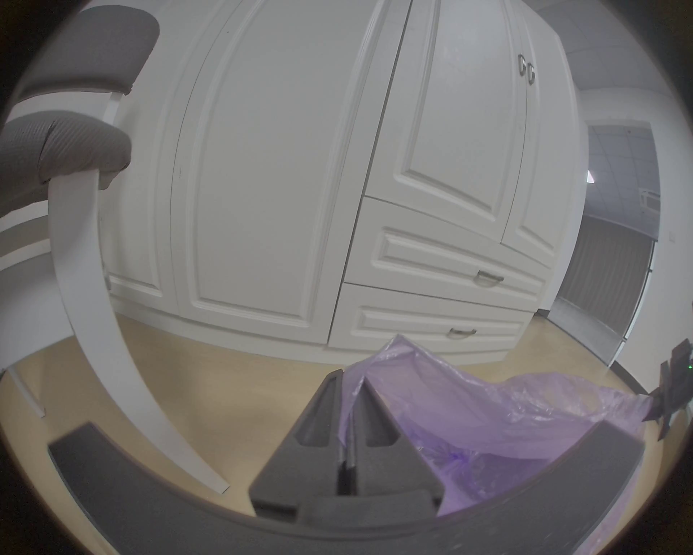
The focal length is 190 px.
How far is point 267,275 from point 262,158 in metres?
0.232

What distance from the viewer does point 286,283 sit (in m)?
0.388

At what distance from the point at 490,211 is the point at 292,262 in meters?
0.486

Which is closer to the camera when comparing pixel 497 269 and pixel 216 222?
pixel 216 222

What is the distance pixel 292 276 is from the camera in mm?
383

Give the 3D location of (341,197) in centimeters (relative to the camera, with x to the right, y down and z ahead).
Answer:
(-0.7, -15.2, 33.5)

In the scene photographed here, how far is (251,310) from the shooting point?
40.5 centimetres

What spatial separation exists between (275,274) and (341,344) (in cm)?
24.1

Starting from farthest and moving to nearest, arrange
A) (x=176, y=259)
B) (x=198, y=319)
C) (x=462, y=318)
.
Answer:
(x=462, y=318) → (x=198, y=319) → (x=176, y=259)

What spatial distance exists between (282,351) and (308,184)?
0.407 meters

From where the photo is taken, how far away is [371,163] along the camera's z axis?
0.316 metres

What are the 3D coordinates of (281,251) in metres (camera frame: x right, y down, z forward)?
(-0.129, -0.053, 0.361)

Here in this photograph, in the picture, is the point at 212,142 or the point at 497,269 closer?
the point at 212,142

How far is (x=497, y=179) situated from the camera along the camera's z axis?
0.346m

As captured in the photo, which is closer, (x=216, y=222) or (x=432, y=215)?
(x=216, y=222)

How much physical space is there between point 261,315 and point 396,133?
0.484 metres

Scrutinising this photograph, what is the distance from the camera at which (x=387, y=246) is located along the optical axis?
15.01 inches

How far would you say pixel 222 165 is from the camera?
282mm

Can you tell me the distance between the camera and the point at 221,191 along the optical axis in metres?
0.300

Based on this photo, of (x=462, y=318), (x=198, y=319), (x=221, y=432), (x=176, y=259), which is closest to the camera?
(x=221, y=432)

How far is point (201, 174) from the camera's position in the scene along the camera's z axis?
0.280 meters

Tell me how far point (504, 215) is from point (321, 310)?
1.749 ft

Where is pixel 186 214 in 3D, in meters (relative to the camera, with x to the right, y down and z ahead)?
(-0.332, -0.133, 0.303)
